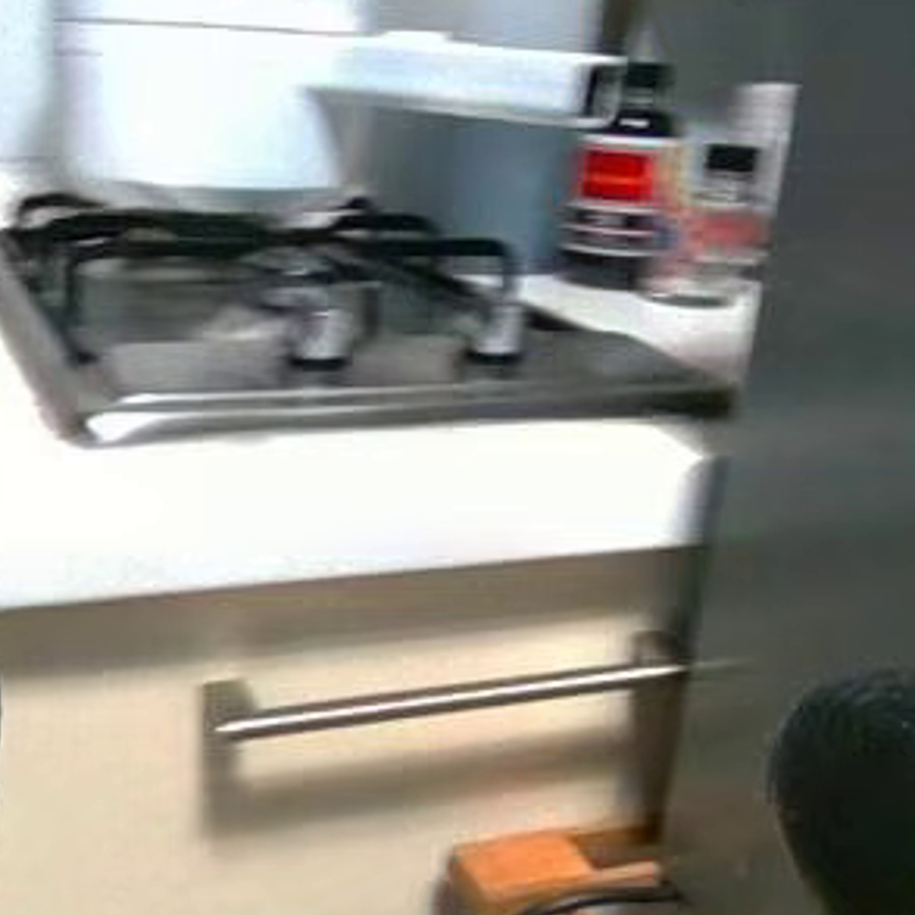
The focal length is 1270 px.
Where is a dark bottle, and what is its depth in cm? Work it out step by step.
Location: (619, 213)
Opposite edges: (609, 285), (641, 63)
Apparent span = √((641 − 609)² + (285 − 63)²) = 224 px
Physical span ≈ 14.1 cm
Depth = focal length × physical span / apparent span = 1270 × 14.1 / 224 = 79.9 cm
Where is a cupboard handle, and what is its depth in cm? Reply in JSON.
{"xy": [235, 722], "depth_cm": 42.6}
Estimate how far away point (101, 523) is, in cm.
38.8
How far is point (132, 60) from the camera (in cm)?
66.4
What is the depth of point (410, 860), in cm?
49.6
